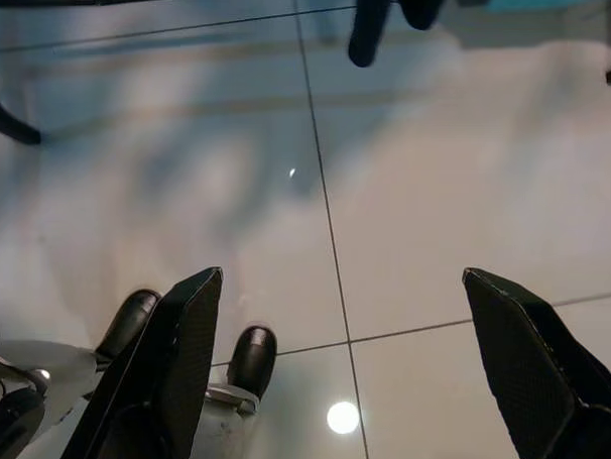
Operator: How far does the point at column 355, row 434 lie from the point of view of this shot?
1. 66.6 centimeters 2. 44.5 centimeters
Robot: 1
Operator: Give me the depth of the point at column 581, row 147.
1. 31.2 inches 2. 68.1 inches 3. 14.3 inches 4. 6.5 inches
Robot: 1
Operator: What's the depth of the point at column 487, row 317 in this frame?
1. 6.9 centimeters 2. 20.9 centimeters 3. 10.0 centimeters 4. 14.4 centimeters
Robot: 3
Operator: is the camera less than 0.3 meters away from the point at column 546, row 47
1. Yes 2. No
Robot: 2
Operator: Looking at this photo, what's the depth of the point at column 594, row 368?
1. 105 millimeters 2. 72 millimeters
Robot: 2
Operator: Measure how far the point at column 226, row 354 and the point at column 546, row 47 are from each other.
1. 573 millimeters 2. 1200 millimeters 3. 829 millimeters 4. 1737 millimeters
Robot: 3
